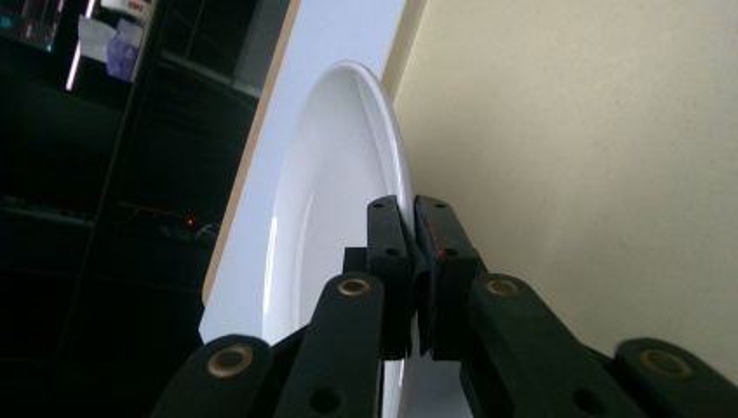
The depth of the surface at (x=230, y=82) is one hundred fifty-eight centimetres.
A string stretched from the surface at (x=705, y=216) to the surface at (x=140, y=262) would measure one hundred fifty-one centimetres.
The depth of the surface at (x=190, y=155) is one hundred sixty-five centimetres.
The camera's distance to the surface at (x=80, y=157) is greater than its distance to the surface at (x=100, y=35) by forty centimetres.
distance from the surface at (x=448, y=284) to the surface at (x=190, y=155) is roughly one hundred seventy-eight centimetres
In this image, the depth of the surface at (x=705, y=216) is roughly twelve centimetres.
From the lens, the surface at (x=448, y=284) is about eight centimetres away.
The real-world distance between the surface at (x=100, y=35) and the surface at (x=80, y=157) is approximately sixty-one centimetres.
